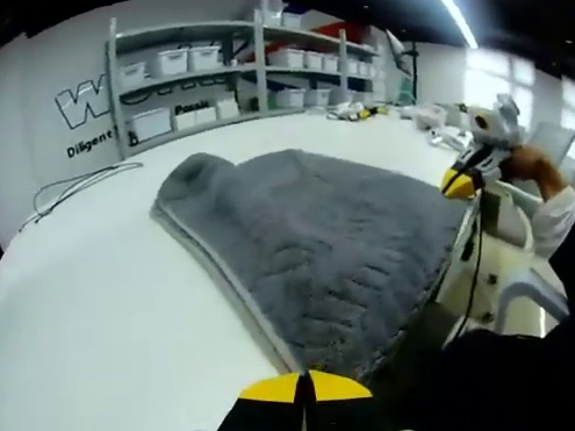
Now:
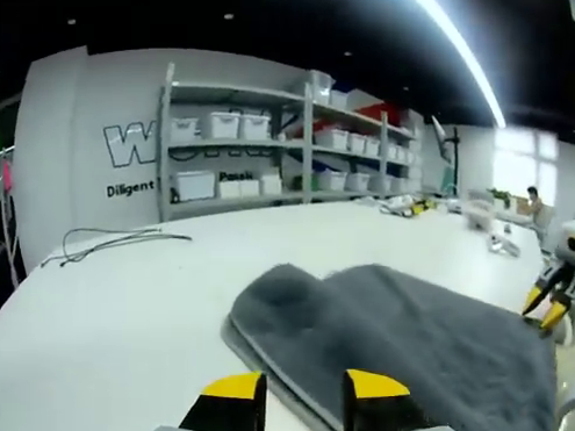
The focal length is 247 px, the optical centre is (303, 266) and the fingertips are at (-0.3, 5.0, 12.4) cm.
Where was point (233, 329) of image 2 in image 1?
[157, 207]
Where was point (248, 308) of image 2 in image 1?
[170, 189]
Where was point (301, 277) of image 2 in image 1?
[207, 158]
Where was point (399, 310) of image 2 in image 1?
[295, 178]
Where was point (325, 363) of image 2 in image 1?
[217, 214]
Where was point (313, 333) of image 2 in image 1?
[207, 194]
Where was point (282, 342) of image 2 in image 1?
[188, 203]
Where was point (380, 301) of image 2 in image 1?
[279, 172]
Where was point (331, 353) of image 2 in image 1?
[220, 206]
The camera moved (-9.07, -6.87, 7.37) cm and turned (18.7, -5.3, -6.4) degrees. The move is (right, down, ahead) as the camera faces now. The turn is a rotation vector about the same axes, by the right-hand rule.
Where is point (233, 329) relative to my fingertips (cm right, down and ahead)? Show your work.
In image 1: (157, 207)
Lens distortion: too large to triangulate
Estimated depth: about 27.3 cm
Right of the camera: about -8.1 cm
Down from the camera: about 7.3 cm
Offset = (right, down, depth) - fingertips = (-8.1, 7.3, 27.3) - (-0.3, 5.0, 12.4) = (-7.8, 2.3, 14.9) cm
Would closing now pinch that exact spot? no
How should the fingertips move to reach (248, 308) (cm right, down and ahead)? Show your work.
In image 1: (170, 189)
Lens distortion: too large to triangulate
Estimated depth: about 27.5 cm
Right of the camera: about -6.3 cm
Down from the camera: about 4.9 cm
Offset = (right, down, depth) - fingertips = (-6.3, 4.9, 27.5) - (-0.3, 5.0, 12.4) = (-6.0, -0.1, 15.1) cm
Would closing now pinch that exact spot? no
